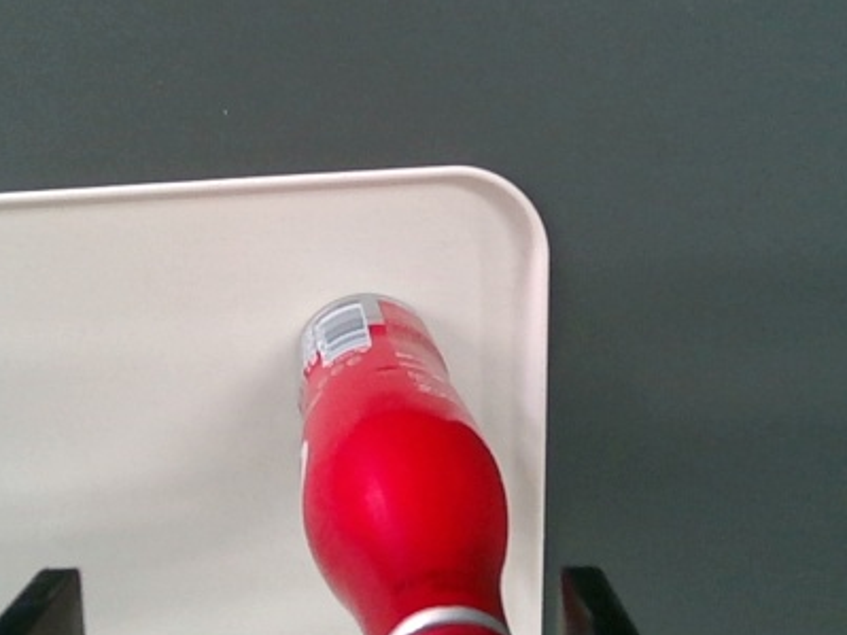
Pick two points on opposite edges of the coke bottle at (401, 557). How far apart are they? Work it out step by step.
Physical size: about 4.2 cm
Endpoints: (320, 572), (508, 538)
Apparent size = sqrt((508 - 320)^2 + (572 - 538)^2) = 191 px
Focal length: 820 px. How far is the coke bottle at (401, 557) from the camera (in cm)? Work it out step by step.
Distance = focal length * physical size / apparent size = 820 * 4.2 / 191 = 18.0 cm
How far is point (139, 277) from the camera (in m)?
0.286
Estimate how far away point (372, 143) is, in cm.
28.2
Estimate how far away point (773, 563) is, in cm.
34.9
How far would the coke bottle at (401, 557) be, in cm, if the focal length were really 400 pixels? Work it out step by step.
Distance = focal length * physical size / apparent size = 400 * 4.2 / 191 = 8.8 cm
